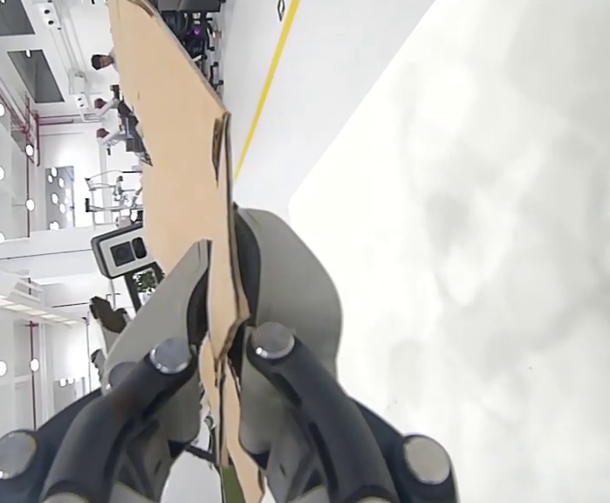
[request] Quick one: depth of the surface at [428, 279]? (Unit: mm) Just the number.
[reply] 445
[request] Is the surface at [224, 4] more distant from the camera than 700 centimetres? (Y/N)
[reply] N.
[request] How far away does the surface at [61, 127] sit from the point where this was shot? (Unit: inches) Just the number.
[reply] 277.8
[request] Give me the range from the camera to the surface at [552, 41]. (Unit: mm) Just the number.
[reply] 278
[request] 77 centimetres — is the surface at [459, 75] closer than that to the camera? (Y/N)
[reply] Y.
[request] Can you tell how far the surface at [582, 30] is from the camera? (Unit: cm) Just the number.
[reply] 25.9
